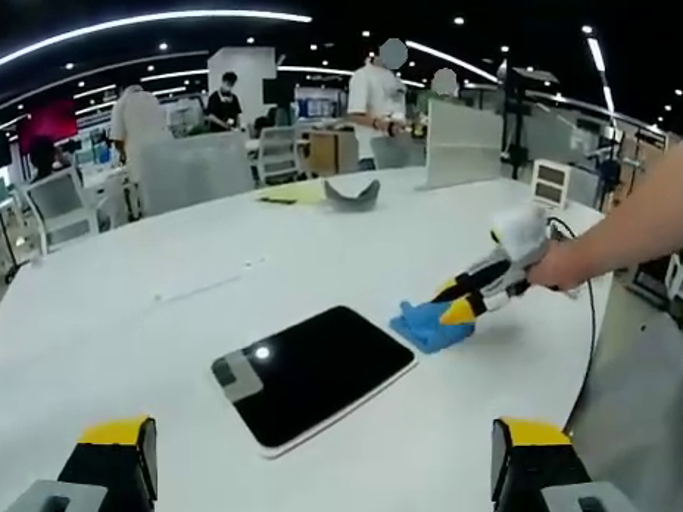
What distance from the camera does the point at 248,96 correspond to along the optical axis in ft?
16.67

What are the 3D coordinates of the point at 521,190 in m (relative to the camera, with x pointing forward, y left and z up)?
(1.441, -0.961, 0.366)

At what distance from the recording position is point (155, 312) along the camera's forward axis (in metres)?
0.47

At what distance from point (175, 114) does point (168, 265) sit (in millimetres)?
5798

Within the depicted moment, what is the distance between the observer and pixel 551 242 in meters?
0.36

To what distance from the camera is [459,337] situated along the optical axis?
424 mm

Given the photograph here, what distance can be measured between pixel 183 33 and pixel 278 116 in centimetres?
259.9

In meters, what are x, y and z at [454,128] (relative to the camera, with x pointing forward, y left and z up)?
(1.214, -0.491, 0.557)

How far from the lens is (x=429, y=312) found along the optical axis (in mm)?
428

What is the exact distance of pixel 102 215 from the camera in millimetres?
1658

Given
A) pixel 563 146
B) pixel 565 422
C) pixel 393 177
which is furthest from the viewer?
pixel 563 146

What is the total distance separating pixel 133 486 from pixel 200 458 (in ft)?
0.85

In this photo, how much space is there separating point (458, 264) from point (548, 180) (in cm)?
97.0

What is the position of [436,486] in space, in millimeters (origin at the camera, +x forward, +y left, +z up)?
(231, -98, -218)

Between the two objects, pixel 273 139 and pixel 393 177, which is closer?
pixel 393 177

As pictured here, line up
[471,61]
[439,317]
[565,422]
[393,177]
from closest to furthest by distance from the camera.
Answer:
[565,422] → [439,317] → [393,177] → [471,61]

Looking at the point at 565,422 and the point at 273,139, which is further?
the point at 273,139

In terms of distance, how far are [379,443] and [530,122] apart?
632.1 cm

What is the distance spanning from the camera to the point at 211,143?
1.11m

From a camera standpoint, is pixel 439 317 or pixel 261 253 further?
pixel 261 253

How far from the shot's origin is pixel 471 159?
1377 millimetres

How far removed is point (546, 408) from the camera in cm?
30.2

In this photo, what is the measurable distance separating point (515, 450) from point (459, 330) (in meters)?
0.37
